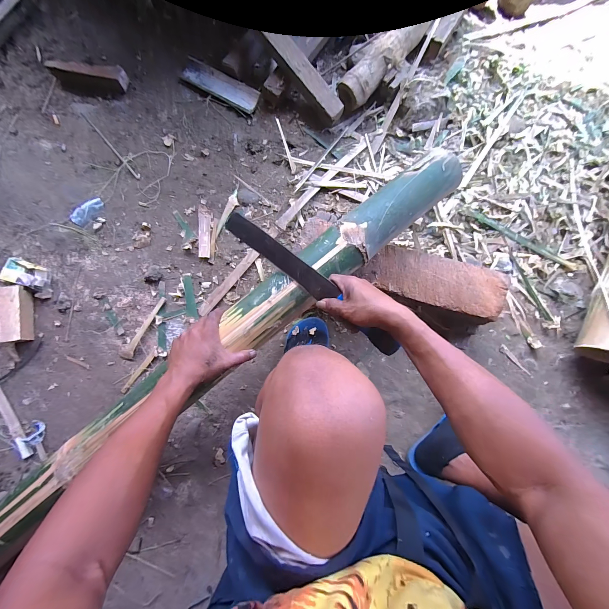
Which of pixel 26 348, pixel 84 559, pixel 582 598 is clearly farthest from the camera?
pixel 26 348

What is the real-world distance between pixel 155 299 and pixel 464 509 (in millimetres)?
744

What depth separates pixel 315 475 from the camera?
8.08 inches

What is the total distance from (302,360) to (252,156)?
27.92 inches

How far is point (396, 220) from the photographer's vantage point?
1.597ft

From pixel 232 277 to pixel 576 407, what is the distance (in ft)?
2.992

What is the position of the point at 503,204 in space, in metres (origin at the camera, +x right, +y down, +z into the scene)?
(0.519, -0.261, 0.704)

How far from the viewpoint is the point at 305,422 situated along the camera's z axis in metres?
0.201

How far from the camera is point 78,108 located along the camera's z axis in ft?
2.564

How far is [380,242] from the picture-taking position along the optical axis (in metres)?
0.496

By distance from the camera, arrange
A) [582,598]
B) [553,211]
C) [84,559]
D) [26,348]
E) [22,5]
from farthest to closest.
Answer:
[22,5], [553,211], [26,348], [84,559], [582,598]

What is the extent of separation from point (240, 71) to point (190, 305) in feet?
2.216

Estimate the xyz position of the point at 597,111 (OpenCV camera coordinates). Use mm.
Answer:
(852, -561, 786)

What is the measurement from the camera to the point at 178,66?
31.34 inches

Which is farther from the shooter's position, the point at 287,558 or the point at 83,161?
the point at 83,161

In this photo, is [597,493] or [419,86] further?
[419,86]

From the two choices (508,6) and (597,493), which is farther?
(508,6)

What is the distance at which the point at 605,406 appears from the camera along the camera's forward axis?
0.663m

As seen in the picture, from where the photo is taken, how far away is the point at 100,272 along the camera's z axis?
685 mm

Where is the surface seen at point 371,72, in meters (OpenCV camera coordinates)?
(0.174, -0.604, 0.703)

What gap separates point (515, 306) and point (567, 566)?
0.613 metres

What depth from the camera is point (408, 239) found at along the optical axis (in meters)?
0.693

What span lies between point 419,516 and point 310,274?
375 millimetres
